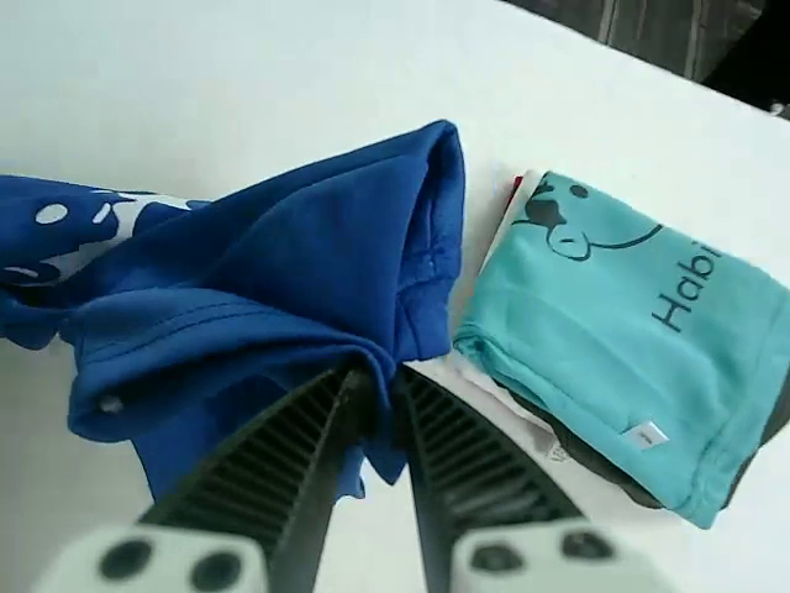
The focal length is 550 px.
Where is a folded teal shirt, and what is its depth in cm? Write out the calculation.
Location: (617, 335)
Opposite edges: (577, 460), (686, 234)
Size in the image = sqrt((686 - 577)**2 + (460 - 234)**2) = 251 px
Physical size ~ 14.1 cm
Depth = focal length * physical size / size in the image = 550 * 14.1 / 251 = 30.9 cm
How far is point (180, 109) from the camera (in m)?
0.352
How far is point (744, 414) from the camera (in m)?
0.288
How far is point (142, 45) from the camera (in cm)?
35.8
